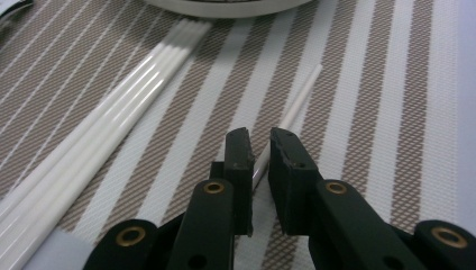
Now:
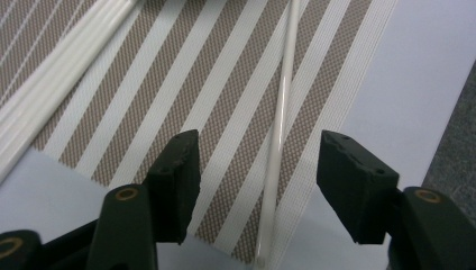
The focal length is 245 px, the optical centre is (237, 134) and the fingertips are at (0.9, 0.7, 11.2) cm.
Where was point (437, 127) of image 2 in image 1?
out of view
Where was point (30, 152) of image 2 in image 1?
[56, 234]
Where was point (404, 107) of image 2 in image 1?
out of view
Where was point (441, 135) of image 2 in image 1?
out of view
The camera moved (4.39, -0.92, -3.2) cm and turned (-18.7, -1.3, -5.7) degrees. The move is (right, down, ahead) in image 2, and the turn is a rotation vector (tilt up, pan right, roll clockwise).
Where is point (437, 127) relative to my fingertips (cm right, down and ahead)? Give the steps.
In image 1: out of view, so can't triangulate
Depth ≈ 14.0 cm
Right of the camera ≈ 11.6 cm
Down from the camera ≈ -0.4 cm
From the fingertips = (right, down, depth) − fingertips = (11.6, -0.4, 14.0) − (0.9, 0.7, 11.2) = (10.7, -1.1, 2.8) cm
If I closed now, would that point be between the fingertips? no
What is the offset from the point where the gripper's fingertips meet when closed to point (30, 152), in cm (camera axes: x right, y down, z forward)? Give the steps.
In image 1: (56, 234)
Lens distortion: small
Corrected for the turn = (56, 234) rotated by (18.7, 1.3, 5.7) degrees = (71, 132)
Shift in x = 71 − 30 = 41 px
Pixels from centre = 71 − 237 = -166 px
Depth = (focal length × move right − pixels from centre × move ahead) ÷ shift = (245 × 4.39 − (-166) × (-3.2)) ÷ 41 = (1075.55 − 531.2) ÷ 41 = 544.35 ÷ 41 = 13.3 cm
Right of the camera = (x − centre x) × depth ÷ focal length = (30 − 237) × 13.3 ÷ 245 = -11.2 cm
Down from the camera = (y − centre y) × depth ÷ focal length = (152 − 134) × 13.3 ÷ 245 = 1.0 cm
From the fingertips = (right, down, depth) − fingertips = (-11.2, 1.0, 13.3) − (0.9, 0.7, 11.2) = (-12.1, 0.3, 2.1) cm
If I closed now, would that point be between the fingertips? no
